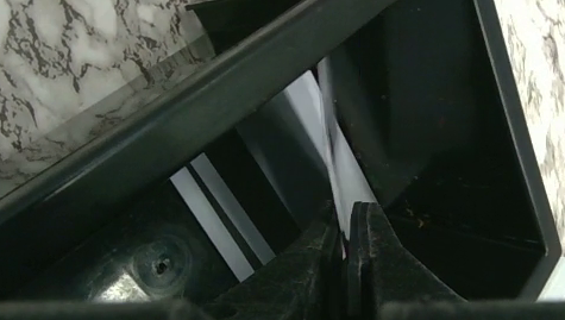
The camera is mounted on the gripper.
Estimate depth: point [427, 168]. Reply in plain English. The camera is 17.6 centimetres from point [427, 168].
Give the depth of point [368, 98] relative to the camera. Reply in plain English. The camera is 17.5 centimetres from point [368, 98].
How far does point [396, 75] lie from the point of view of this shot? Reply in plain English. Somewhere near 15.8 centimetres.
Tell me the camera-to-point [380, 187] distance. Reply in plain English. Somewhere near 20.5 centimetres.
